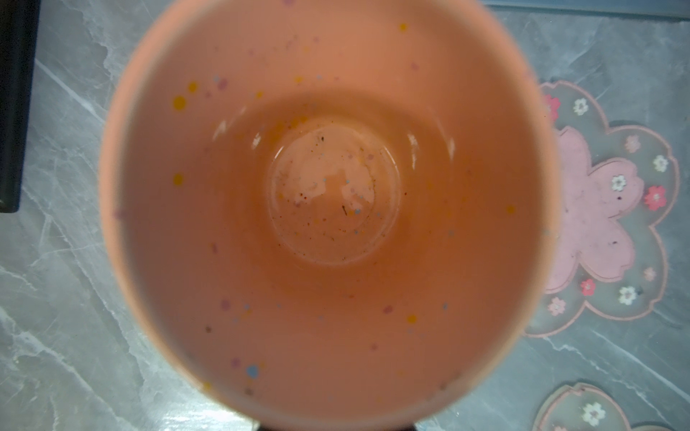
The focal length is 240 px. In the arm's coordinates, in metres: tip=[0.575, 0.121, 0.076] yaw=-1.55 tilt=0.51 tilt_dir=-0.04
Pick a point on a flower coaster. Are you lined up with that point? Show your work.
Flower coaster: at (597, 209)
Spot straight below the gripper: (331, 298)
Error right in the picture ≈ 0.174 m
Error up in the picture ≈ 0.051 m
Picture right, in the arm's axes = (cos(yaw), sin(yaw)) = (cos(-1.55), sin(-1.55)) = (0.021, -1.000)
Picture up, in the arm's axes = (-sin(yaw), cos(yaw)) = (1.000, 0.021)
Move = error right · picture right + error up · picture up = 0.174 · (0.021, -1.000) + 0.051 · (1.000, 0.021) = (0.055, -0.173) m
Goal = tip + move = (0.575, 0.121) + (0.055, -0.173) = (0.630, -0.052) m
Length of the move = √(0.055² + (-0.173)²) = 0.182 m
Lined up (within 0.02 m)? 0.182 ≥ 0.02, so no
